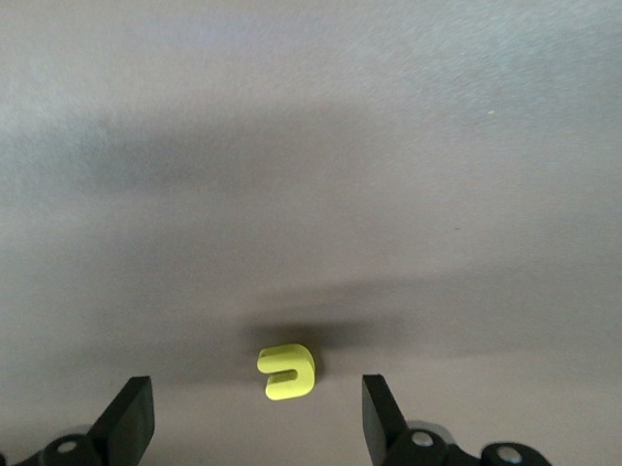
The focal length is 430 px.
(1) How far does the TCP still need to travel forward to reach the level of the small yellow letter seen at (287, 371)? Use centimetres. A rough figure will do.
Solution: 3cm
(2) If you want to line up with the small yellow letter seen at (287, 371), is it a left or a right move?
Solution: right
